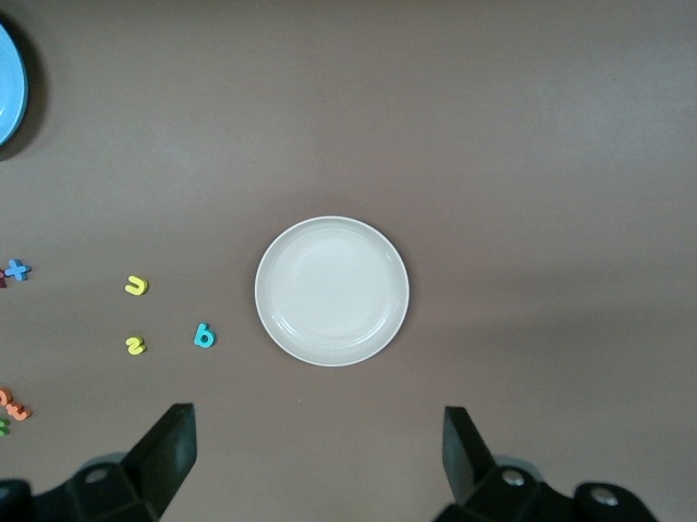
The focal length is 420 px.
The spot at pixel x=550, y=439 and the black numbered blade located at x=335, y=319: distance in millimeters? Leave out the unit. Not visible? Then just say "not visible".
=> not visible
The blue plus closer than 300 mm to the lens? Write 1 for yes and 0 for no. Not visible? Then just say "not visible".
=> 0
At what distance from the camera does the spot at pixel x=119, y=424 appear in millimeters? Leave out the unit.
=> 608
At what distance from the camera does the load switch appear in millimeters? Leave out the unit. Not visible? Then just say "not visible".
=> not visible
